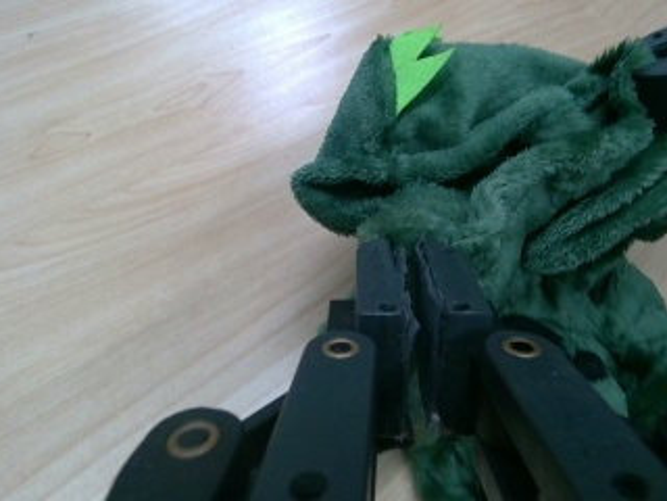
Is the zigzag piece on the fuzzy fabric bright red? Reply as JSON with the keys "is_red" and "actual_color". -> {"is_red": false, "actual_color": "bright green"}
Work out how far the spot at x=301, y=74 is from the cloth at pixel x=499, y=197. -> ~207 mm
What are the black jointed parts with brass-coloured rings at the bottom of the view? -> Your own gripper's fingers and linkages
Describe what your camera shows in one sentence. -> My black gripper is over a crumpled, fuzzy dark green piece of fabric with a lime green zigzag piece on it, lying on a light wood-look surface.
